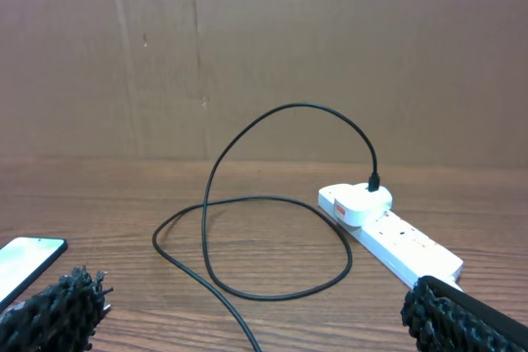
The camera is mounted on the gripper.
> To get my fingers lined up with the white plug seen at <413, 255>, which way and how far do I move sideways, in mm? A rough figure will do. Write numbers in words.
Right by one hundred sixty-one millimetres.
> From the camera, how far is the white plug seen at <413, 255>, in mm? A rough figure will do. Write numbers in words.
Three hundred thirty-seven millimetres.
